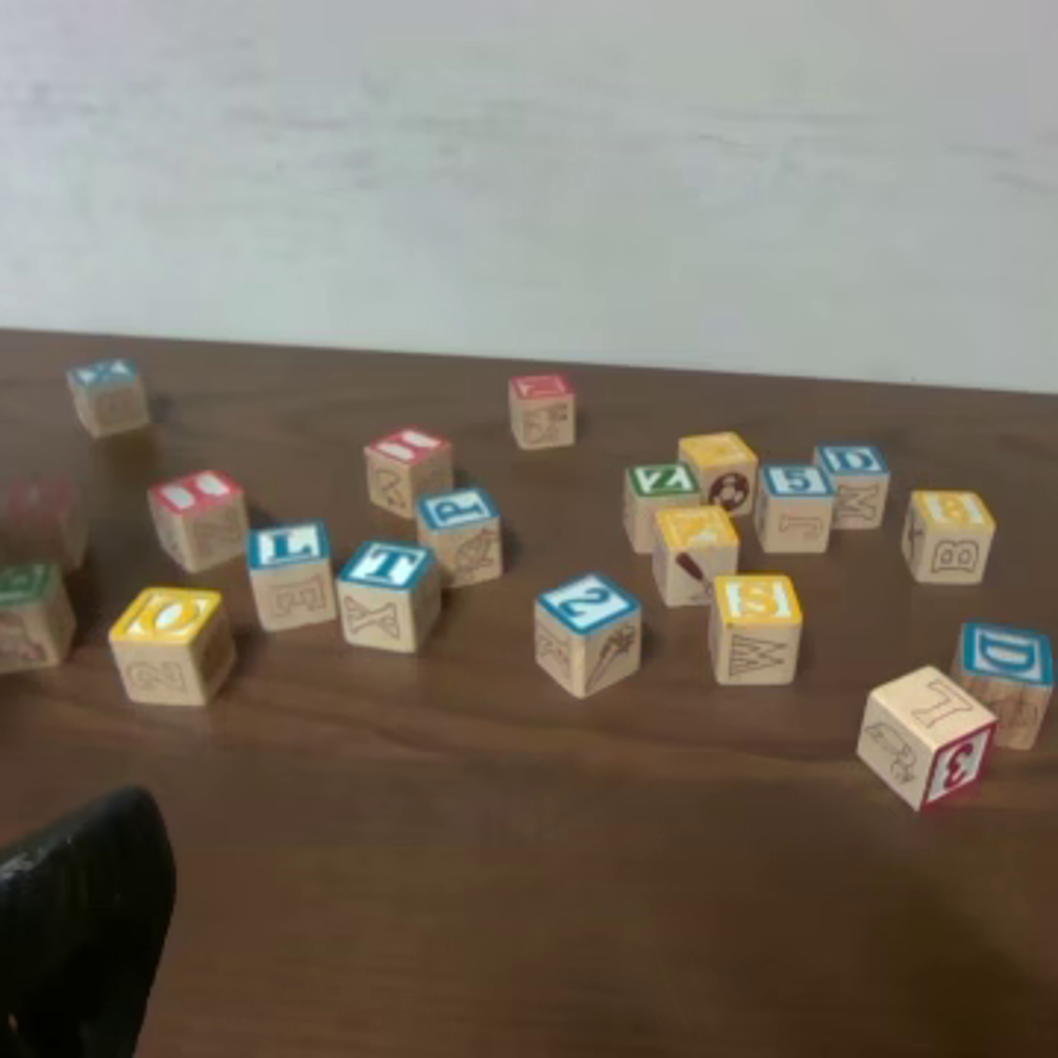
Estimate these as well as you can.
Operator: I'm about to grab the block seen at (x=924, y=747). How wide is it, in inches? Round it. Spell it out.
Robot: Two inches
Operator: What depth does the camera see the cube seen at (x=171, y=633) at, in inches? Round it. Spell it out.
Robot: Thirteen inches
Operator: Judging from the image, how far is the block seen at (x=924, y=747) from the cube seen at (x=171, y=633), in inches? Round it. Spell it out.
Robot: Ten inches
